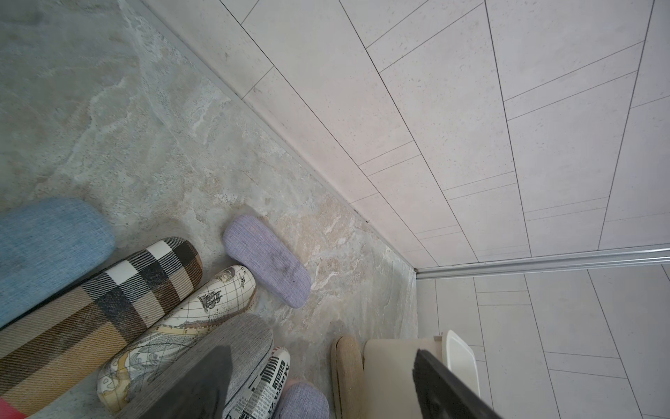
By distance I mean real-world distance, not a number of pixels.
**Distance from the spot at (x=582, y=114) to the spot at (x=525, y=389)?**
Around 24.0 in.

**Tell me how far into the scene the spot at (x=448, y=186) sits, measured from the camera.**
Around 19.7 in.

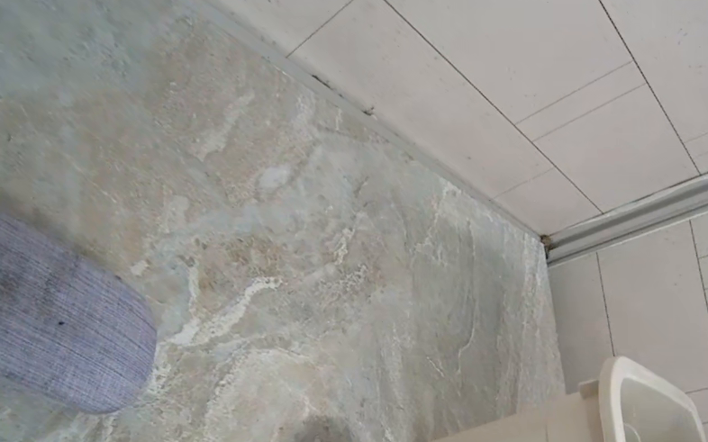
**Distance from the spot at (x=165, y=243) to the spot at (x=249, y=196)?**
Around 2.9 in.

**Tell me how far into the scene the spot at (x=163, y=179) sits, measured from the camera.**
Around 14.4 in.

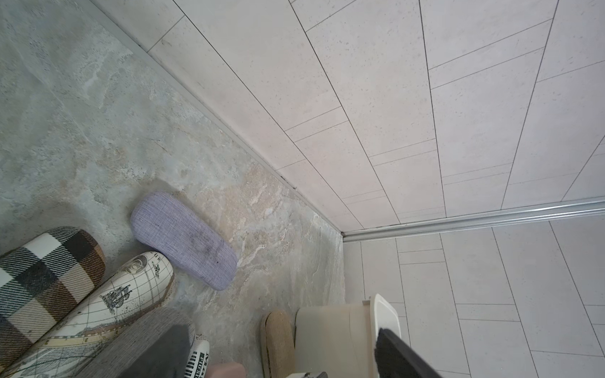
**Distance from the spot at (x=504, y=252) to the spot at (x=416, y=204)?**
Around 10.1 in.

**Tell me how far into the scene the spot at (x=255, y=104) sits, measured from the camera.**
Around 16.8 in.

